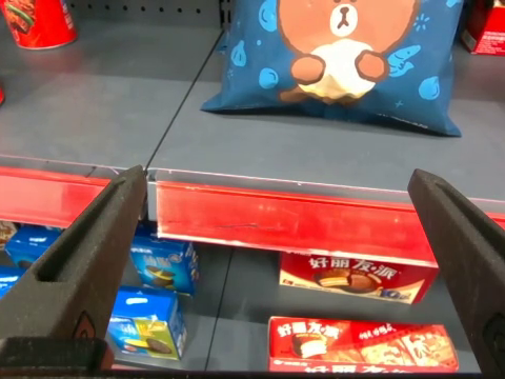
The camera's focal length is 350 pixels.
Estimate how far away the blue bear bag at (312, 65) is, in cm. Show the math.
Actual size ≈ 17.2 cm
Edge pixels: (226, 64), (452, 67)
Size in the image = √((452 − 226)² + (67 − 64)²) = 226 px
Depth = focal length × actual size ÷ size in the image = 350 × 17.2 ÷ 226 = 26.6 cm
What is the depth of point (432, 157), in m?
0.261
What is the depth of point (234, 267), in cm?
69.1
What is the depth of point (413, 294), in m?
0.624
